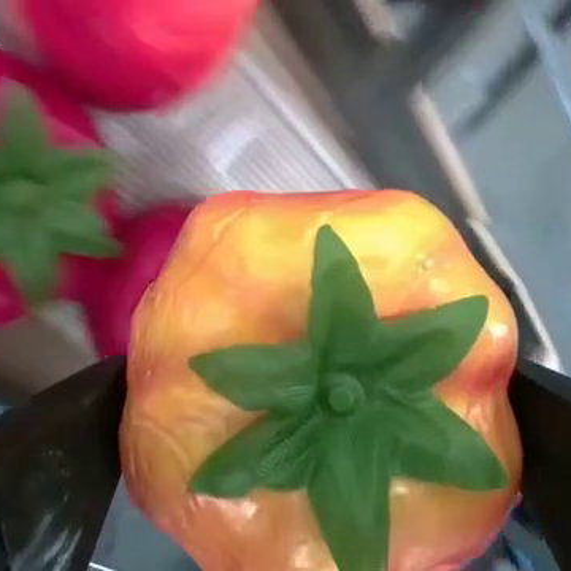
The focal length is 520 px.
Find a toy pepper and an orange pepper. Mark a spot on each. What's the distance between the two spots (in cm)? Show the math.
Toy pepper: pixel (322, 446), depth: about 7.8 cm
Orange pepper: pixel (227, 298), depth: about 8.5 cm
Gap across the image: about 2.7 cm
Depth gap = 8.5 - 7.8 = 0.7 cm
Straight-line distance = sqrt(gap across the image^2 + depth gap^2) = sqrt(2.7^2 + 0.7^2) = 2.8 cm
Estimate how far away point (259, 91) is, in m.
0.195
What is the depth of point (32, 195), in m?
0.114
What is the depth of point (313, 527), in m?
0.078
